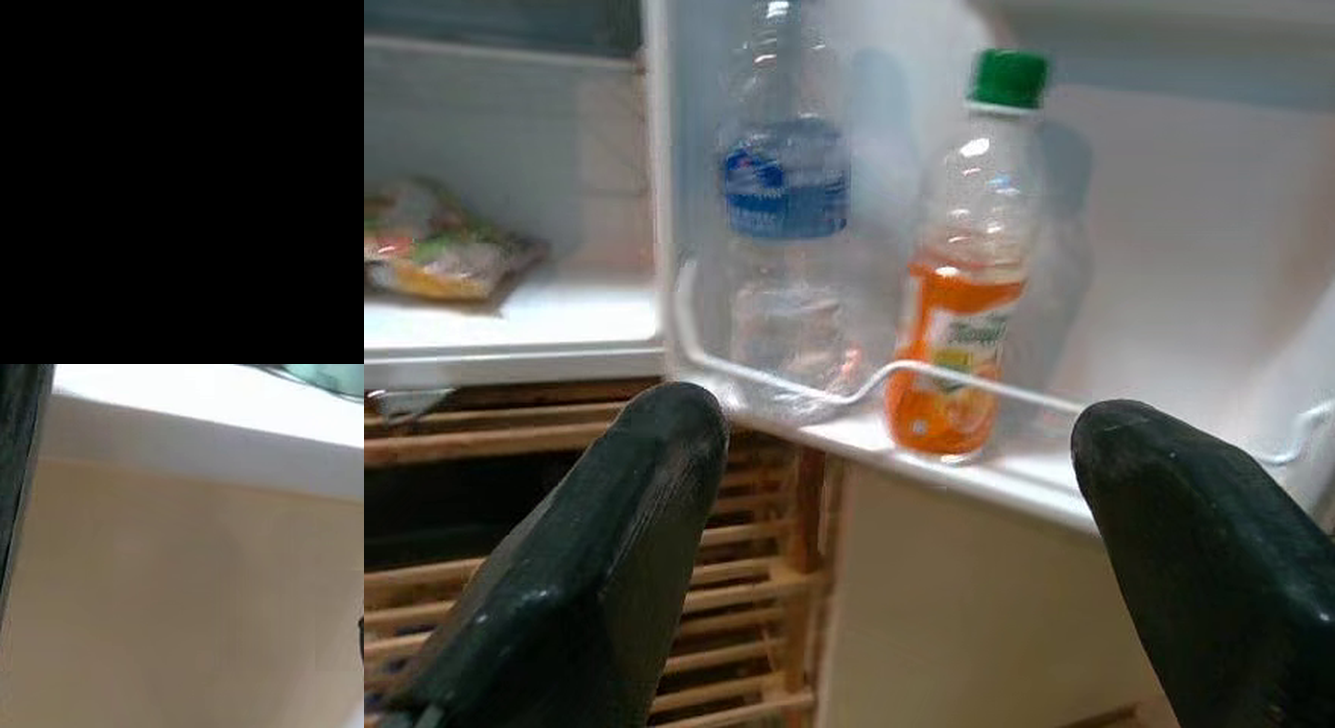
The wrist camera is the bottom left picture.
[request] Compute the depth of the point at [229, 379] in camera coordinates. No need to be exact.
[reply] The point at [229, 379] sits about 0.41 metres away.
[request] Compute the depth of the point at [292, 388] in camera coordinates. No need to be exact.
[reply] The point at [292, 388] sits about 0.43 metres away.
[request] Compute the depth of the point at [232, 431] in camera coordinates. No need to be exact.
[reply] The point at [232, 431] sits about 0.34 metres away.
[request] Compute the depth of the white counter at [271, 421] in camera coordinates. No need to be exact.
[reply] The white counter at [271, 421] sits about 0.36 metres away.
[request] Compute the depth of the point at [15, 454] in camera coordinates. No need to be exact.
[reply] The point at [15, 454] sits about 0.09 metres away.
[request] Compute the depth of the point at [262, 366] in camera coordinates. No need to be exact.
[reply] The point at [262, 366] sits about 0.46 metres away.
